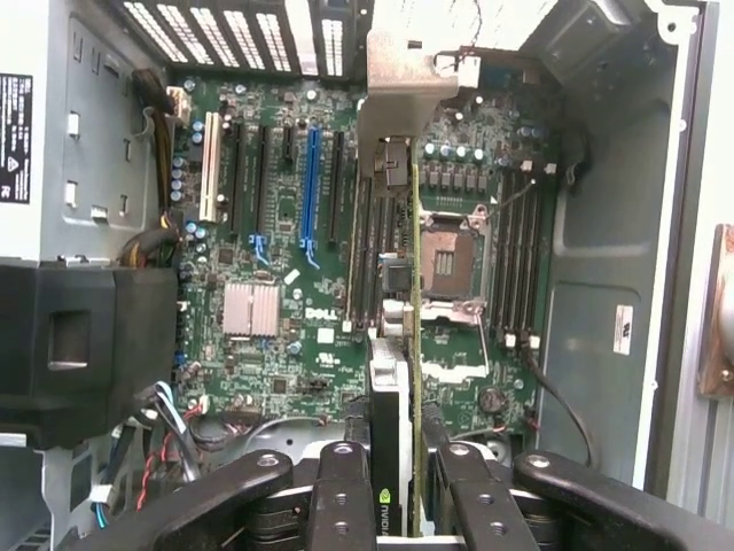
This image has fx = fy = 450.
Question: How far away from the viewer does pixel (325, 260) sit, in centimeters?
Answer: Roughly 37.8 centimeters.

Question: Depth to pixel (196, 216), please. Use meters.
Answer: Roughly 0.368 meters.

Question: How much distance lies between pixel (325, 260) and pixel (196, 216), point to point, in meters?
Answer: Roughly 0.111 meters.

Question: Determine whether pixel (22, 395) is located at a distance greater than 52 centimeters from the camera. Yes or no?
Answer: No.

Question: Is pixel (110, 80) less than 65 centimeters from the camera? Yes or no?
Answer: Yes.

